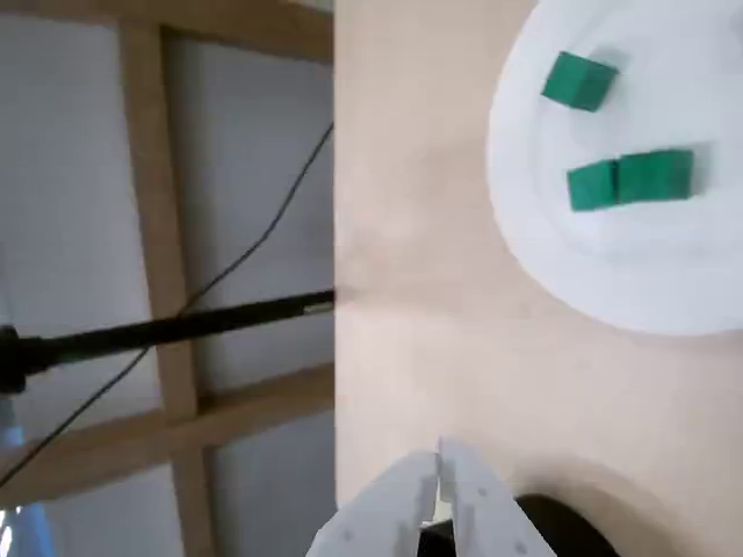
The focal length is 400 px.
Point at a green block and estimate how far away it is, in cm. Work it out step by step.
Pixel: (658, 174)
Endpoints: (654, 152), (657, 199)
Size in the image = sqrt((657 - 654)^2 + (199 - 152)^2) = 47 px
Actual size ≈ 1.9 cm
Distance from the camera = focal length * actual size / size in the image = 400 * 1.9 / 47 = 16.2 cm
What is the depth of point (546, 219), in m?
0.217
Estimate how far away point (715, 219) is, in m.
0.161
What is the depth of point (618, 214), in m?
0.191
